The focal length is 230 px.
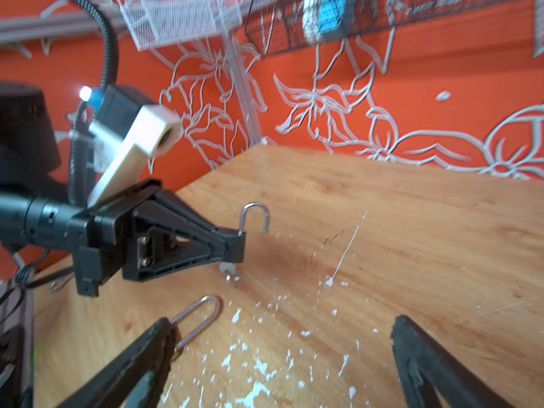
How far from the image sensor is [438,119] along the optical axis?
1.516ft

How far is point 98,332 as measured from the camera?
0.374m

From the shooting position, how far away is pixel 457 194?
1.317 ft

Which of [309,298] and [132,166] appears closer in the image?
[132,166]

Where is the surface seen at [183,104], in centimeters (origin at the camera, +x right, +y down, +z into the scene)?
(-27.7, -29.6, 72.9)

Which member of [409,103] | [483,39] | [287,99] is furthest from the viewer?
[287,99]

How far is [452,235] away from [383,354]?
0.687 ft

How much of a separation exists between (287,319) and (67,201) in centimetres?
26.2

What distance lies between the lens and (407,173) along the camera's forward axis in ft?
1.609

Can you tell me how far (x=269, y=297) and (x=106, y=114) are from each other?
11.03 inches

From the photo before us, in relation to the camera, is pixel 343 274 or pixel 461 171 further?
pixel 461 171

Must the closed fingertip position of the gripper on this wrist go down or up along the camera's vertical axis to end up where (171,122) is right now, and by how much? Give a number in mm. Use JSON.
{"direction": "up", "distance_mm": 106}

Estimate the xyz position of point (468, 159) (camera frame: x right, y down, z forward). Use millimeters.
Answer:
(414, -88, 458)

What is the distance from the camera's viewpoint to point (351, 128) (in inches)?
24.28

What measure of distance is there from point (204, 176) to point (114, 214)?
60.2 centimetres

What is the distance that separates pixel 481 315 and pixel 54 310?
0.658 metres

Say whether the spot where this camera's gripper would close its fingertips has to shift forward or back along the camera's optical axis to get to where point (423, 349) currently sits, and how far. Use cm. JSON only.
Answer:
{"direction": "back", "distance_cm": 2.2}

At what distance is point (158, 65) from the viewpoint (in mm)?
660

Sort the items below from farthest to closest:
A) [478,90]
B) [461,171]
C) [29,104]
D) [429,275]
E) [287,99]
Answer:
[287,99] > [461,171] > [478,90] > [429,275] > [29,104]

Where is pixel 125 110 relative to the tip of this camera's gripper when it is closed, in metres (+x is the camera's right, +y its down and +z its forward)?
(-0.106, -0.109, 0.069)

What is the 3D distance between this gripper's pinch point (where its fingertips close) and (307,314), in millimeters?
230

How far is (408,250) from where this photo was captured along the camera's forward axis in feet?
1.108

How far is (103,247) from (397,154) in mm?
604

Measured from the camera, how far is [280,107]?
0.772 meters

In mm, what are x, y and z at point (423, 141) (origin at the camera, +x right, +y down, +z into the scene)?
(348, -134, 502)

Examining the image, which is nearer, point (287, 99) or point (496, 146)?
point (496, 146)

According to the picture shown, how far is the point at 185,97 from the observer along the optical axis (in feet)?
2.395
